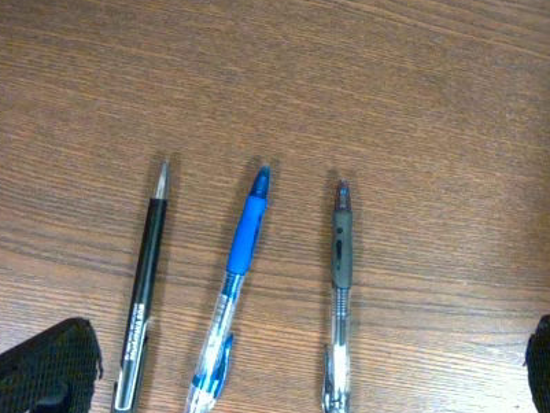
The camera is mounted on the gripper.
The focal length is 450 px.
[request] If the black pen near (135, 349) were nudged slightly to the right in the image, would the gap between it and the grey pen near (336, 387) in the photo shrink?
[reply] yes
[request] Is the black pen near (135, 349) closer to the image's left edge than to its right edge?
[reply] yes
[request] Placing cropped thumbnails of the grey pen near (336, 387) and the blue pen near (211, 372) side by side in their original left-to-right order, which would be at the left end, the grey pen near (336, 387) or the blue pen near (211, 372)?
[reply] the blue pen
